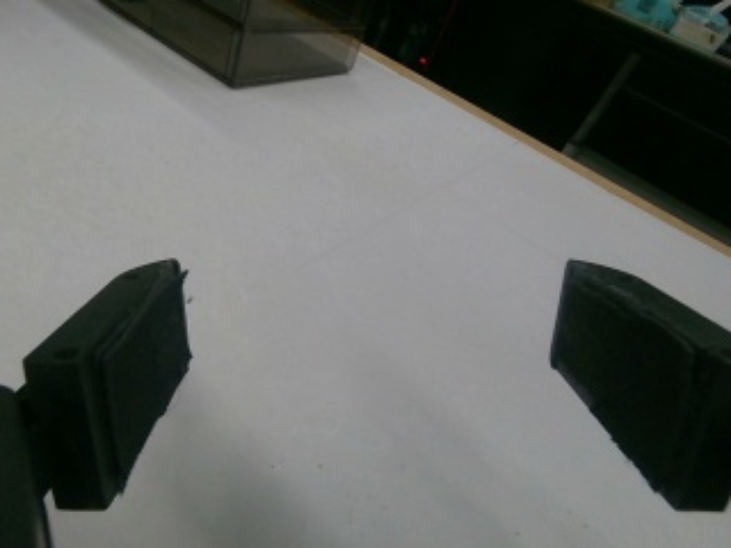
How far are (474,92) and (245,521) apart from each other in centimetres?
181.3

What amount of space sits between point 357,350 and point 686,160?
1559 millimetres

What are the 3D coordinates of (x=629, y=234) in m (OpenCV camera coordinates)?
(0.175, -0.027, 0.342)

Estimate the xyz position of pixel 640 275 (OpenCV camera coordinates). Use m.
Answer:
(0.161, 0.001, 0.302)

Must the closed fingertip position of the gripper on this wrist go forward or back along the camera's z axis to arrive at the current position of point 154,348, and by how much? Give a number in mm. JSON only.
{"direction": "back", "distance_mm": 33}

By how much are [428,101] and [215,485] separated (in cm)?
35.7

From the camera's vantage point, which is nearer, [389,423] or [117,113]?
[389,423]

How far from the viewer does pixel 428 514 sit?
139mm

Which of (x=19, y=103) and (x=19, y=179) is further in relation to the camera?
(x=19, y=103)

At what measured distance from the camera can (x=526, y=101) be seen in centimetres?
159.6

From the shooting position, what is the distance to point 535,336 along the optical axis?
0.219 metres

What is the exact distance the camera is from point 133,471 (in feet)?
0.386

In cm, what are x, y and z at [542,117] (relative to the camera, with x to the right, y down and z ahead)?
(54.4, -48.4, 157.2)

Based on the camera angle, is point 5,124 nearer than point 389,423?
No

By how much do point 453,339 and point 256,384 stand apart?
3.30 inches

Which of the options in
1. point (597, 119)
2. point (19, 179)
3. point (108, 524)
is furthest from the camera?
point (597, 119)

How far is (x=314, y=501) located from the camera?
0.129m

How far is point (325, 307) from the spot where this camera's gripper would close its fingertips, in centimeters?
7.5

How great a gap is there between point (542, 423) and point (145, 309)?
15.2cm

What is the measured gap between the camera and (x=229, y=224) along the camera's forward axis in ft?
0.661

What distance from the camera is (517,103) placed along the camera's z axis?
1.623 m

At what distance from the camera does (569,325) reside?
0.329 feet

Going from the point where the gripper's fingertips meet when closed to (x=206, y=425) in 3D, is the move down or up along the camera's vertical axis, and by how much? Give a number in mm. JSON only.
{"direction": "down", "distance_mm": 35}

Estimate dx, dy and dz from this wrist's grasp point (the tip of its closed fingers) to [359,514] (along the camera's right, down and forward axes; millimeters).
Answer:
(-2, 57, 19)

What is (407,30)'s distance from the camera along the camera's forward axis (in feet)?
5.862

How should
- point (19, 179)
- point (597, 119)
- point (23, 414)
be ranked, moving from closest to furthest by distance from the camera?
point (23, 414) < point (19, 179) < point (597, 119)

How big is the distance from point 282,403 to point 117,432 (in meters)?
0.084
